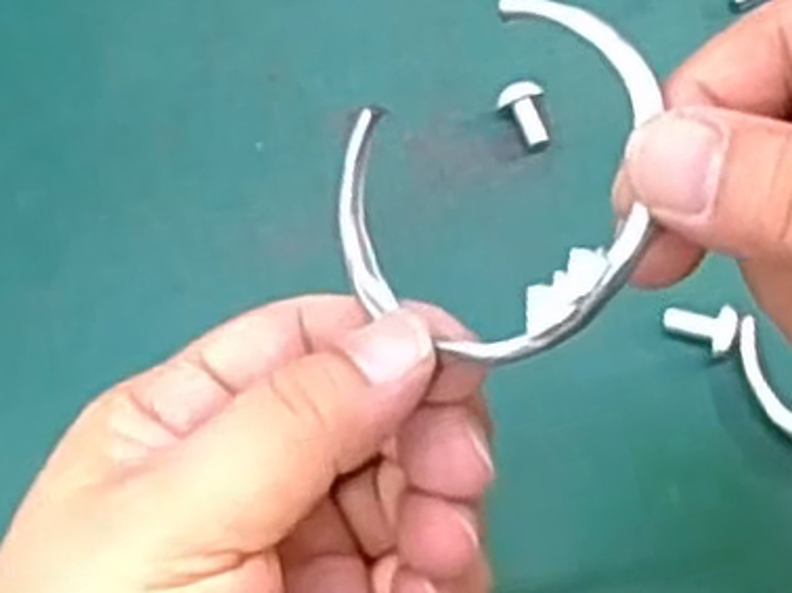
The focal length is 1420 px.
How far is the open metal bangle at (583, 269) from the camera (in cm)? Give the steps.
Edge pixels: (502, 0), (502, 365)
Actual size ≈ 6.2 cm
Size in pixels = 365 − 0 = 365 px
Depth = focal length × actual size / size in pixels = 1420 × 6.2 / 365 = 24.1 cm
